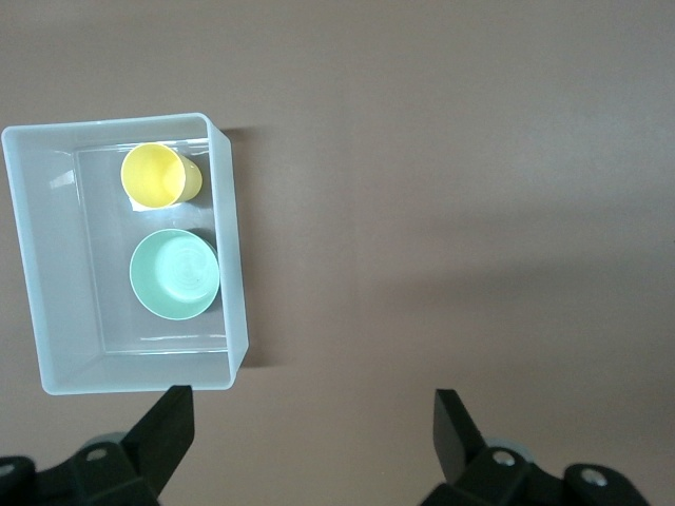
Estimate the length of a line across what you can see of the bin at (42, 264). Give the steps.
True size ~ 32.1 cm
Opposite edges: (113, 121), (139, 391)
Size in the image = sqrt((139 - 113)**2 + (391 - 121)**2) = 271 px
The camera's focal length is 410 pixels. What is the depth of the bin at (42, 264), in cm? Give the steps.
Depth = focal length * true size / size in the image = 410 * 32.1 / 271 = 48.6 cm
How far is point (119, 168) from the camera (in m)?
0.56
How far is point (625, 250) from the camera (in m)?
0.55
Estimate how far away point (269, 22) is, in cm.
52.6
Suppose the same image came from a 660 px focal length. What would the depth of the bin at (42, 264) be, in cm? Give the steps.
Depth = focal length * true size / size in the image = 660 * 32.1 / 271 = 78.2 cm
